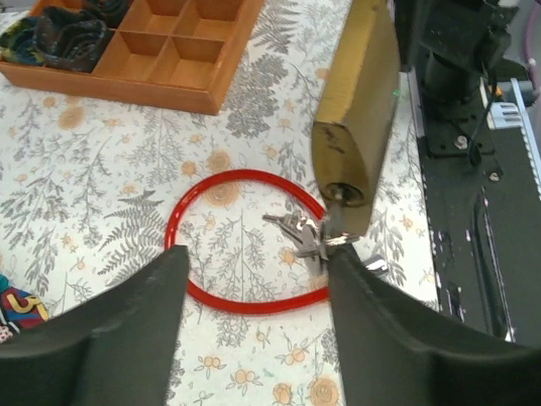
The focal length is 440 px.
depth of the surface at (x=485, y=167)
Looks like 49 centimeters.
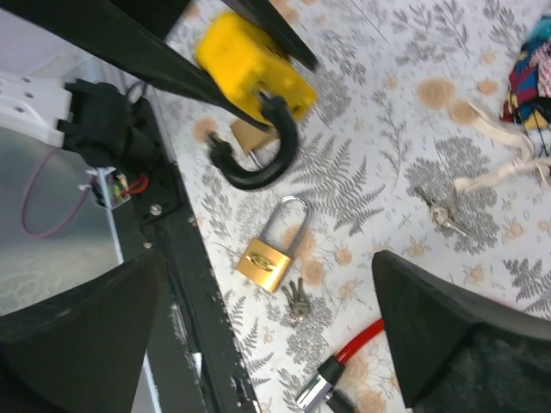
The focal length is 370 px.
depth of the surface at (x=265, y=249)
Looks like 44 centimeters.
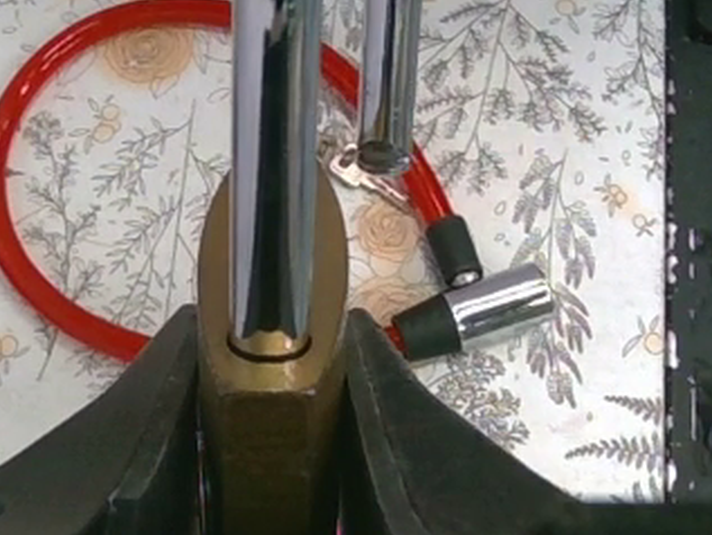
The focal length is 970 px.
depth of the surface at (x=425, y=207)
Looks like 40 centimeters.
